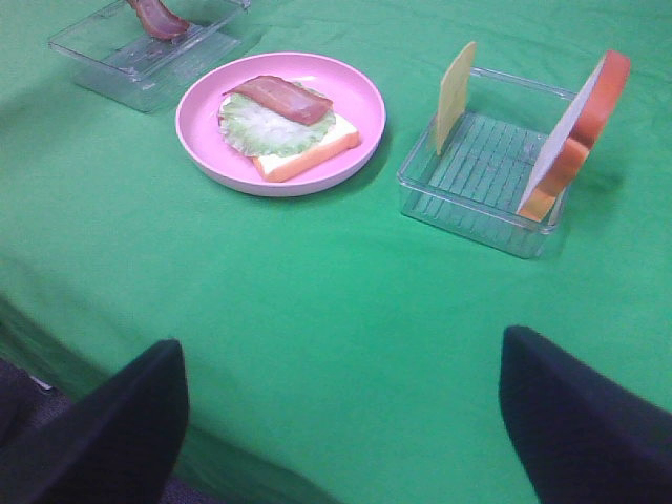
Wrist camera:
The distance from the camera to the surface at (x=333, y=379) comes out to 37 cm.
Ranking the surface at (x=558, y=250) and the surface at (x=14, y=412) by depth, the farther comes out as the surface at (x=14, y=412).
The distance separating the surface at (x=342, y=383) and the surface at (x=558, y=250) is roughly 22 cm.
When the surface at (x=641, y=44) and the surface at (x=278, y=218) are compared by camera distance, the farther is the surface at (x=641, y=44).
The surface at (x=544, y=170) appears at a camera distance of 42 cm.
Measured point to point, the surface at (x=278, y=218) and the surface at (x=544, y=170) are 23 cm apart.
